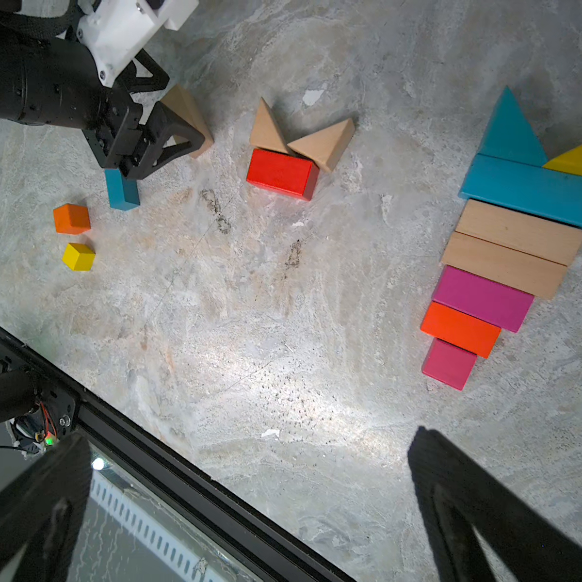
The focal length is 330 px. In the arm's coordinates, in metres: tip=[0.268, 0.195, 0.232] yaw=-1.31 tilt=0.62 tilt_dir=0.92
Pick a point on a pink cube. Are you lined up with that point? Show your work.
Pink cube: at (448, 362)
Where the gripper would land, going straight down: (345, 349)
Gap right in the image ~ 0.081 m
Gap up in the image ~ -0.003 m
Image right, in the arm's axes = (cos(yaw), sin(yaw)) = (cos(-1.31), sin(-1.31)) = (0.258, -0.966)
Image up, in the arm's axes = (-sin(yaw), cos(yaw)) = (0.966, 0.258)
Move = gap right * image right + gap up * image up = 0.081 * (0.258, -0.966) + (-0.003) * (0.966, 0.258) = (0.018, -0.079) m
Target = tip + move = (0.268, 0.195) + (0.018, -0.079) = (0.286, 0.116) m
Distance to move = sqrt(0.018**2 + (-0.079)**2) = 0.081 m
Lined up (within 0.02 m)? 0.081 >= 0.02, so no
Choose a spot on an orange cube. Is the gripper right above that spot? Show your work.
Orange cube: at (452, 326)
Where the gripper would land, going straight down: (345, 349)
Gap right in the image ~ 0.083 m
Gap up in the image ~ 0.024 m
Image right, in the arm's axes = (cos(yaw), sin(yaw)) = (cos(-1.31), sin(-1.31)) = (0.258, -0.966)
Image up, in the arm's axes = (-sin(yaw), cos(yaw)) = (0.966, 0.258)
Move = gap right * image right + gap up * image up = 0.083 * (0.258, -0.966) + 0.024 * (0.966, 0.258) = (0.045, -0.074) m
Target = tip + move = (0.268, 0.195) + (0.045, -0.074) = (0.313, 0.121) m
Distance to move = sqrt(0.045**2 + (-0.074)**2) = 0.087 m
Lined up (within 0.02 m)? 0.087 >= 0.02, so no
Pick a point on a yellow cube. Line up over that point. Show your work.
Yellow cube: at (80, 255)
Where the gripper would land, going straight down: (345, 349)
Gap right in the image ~ -0.318 m
Gap up in the image ~ 0.091 m
Image right, in the arm's axes = (cos(yaw), sin(yaw)) = (cos(-1.31), sin(-1.31)) = (0.258, -0.966)
Image up, in the arm's axes = (-sin(yaw), cos(yaw)) = (0.966, 0.258)
Move = gap right * image right + gap up * image up = -0.318 * (0.258, -0.966) + 0.091 * (0.966, 0.258) = (0.006, 0.331) m
Target = tip + move = (0.268, 0.195) + (0.006, 0.331) = (0.274, 0.526) m
Distance to move = sqrt(0.006**2 + 0.331**2) = 0.331 m
Lined up already (within 0.02 m)? 0.331 >= 0.02, so no
